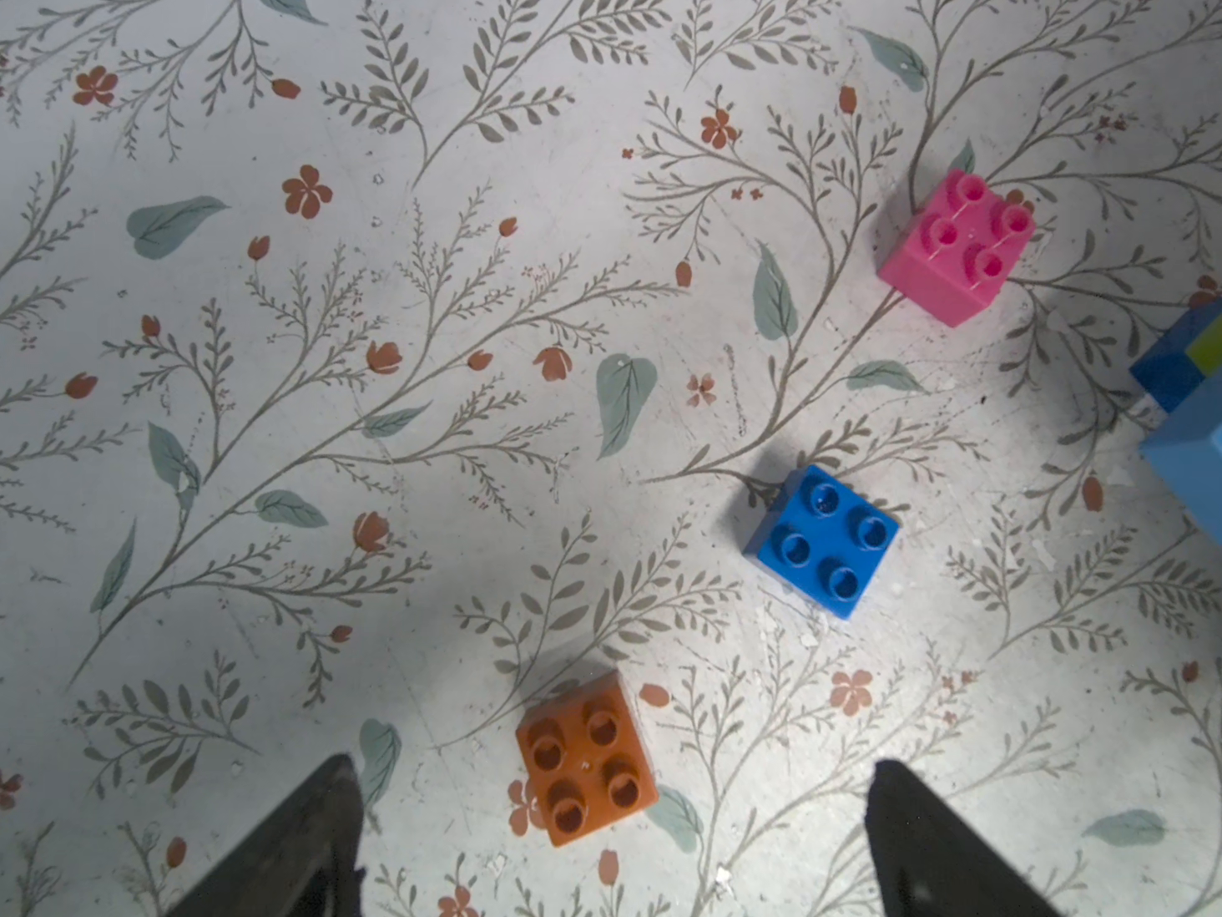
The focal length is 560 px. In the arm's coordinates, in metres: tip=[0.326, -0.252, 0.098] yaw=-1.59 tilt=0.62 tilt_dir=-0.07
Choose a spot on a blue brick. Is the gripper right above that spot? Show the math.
Blue brick: pixel (823, 539)
Going straight down, the gripper lands at: (625, 699)
Offset right in the image ≈ 0.057 m
Offset up in the image ≈ 0.041 m
Image right, in the arm's axes = (cos(yaw), sin(yaw)) = (cos(-1.59), sin(-1.59)) = (-0.019, -1.000)
Image up, in the arm's axes = (-sin(yaw), cos(yaw)) = (1.000, -0.019)
Move = offset right × image right + offset up × image up = 0.057 × (-0.019, -1.000) + 0.041 × (1.000, -0.019) = (0.040, -0.058) m
New position = tip + move = (0.326, -0.252) + (0.040, -0.058) = (0.366, -0.310) m
Distance to move = √(0.040² + (-0.058)²) = 0.070 m
Lined up (within 0.02 m)? 0.070 ≥ 0.02, so no
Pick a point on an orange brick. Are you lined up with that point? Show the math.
Orange brick: pixel (578, 737)
Going straight down, the gripper lands at: (625, 699)
Offset right in the image ≈ -0.014 m
Offset up in the image ≈ -0.009 m
Image right, in the arm's axes = (cos(yaw), sin(yaw)) = (cos(-1.59), sin(-1.59)) = (-0.019, -1.000)
Image up, in the arm's axes = (-sin(yaw), cos(yaw)) = (1.000, -0.019)
Move = offset right × image right + offset up × image up = -0.014 × (-0.019, -1.000) + (-0.009) × (1.000, -0.019) = (-0.009, 0.014) m
New position = tip + move = (0.326, -0.252) + (-0.009, 0.014) = (0.317, -0.238) m
Distance to move = √((-0.009)² + 0.014²) = 0.017 m
Lined up (within 0.02 m)? 0.017 < 0.02, so yes
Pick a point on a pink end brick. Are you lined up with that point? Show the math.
Pink end brick: pixel (961, 243)
Going straight down, the gripper lands at: (625, 699)
Offset right in the image ≈ 0.105 m
Offset up in the image ≈ 0.126 m
Image right, in the arm's axes = (cos(yaw), sin(yaw)) = (cos(-1.59), sin(-1.59)) = (-0.019, -1.000)
Image up, in the arm's axes = (-sin(yaw), cos(yaw)) = (1.000, -0.019)
Move = offset right × image right + offset up × image up = 0.105 × (-0.019, -1.000) + 0.126 × (1.000, -0.019) = (0.124, -0.107) m
New position = tip + move = (0.326, -0.252) + (0.124, -0.107) = (0.450, -0.359) m
Distance to move = √(0.124² + (-0.107)²) = 0.164 m
Lined up (within 0.02 m)? 0.164 ≥ 0.02, so no
